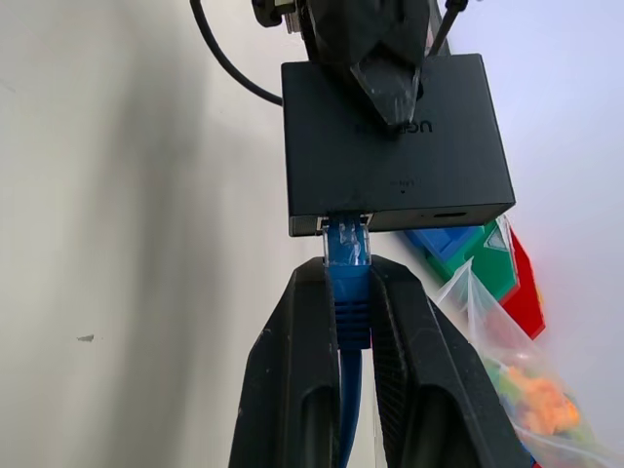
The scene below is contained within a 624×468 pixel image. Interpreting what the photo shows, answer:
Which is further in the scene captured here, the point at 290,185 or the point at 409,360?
the point at 290,185

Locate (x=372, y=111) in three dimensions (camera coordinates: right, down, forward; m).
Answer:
(0.017, -0.032, 0.101)

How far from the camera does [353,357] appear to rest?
0.291 ft

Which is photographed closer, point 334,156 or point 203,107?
point 334,156

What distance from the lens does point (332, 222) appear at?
0.098 m

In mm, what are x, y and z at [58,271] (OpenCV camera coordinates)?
(-100, 15, 153)

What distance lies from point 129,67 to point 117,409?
18.7 cm

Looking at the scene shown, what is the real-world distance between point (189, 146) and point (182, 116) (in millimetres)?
22

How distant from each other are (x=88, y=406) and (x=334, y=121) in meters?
0.137

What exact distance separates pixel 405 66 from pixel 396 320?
7.0cm

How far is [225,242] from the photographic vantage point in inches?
9.18

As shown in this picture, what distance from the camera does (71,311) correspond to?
0.151 m

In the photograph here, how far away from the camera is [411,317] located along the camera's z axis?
0.068 m

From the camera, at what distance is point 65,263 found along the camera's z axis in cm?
15.7

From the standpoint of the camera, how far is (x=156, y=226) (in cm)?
20.0

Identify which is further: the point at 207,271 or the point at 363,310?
the point at 207,271

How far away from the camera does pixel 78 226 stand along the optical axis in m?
0.167
